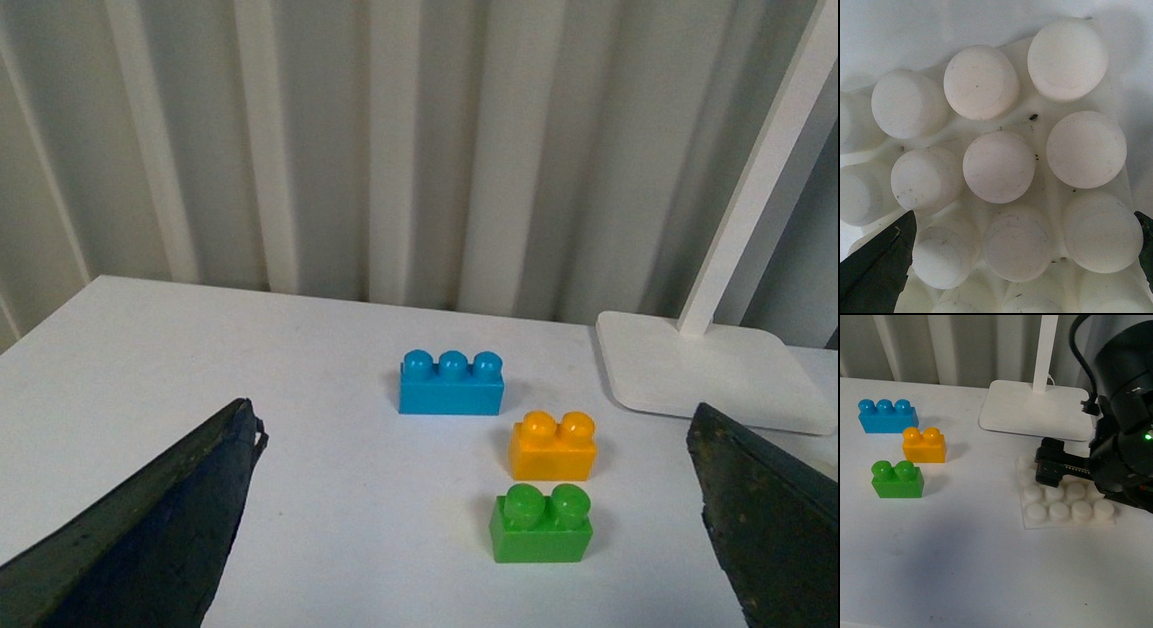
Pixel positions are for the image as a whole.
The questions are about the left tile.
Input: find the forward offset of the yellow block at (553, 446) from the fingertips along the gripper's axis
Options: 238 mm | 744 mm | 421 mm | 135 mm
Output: 238 mm
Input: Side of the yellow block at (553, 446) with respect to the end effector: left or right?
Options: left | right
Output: right
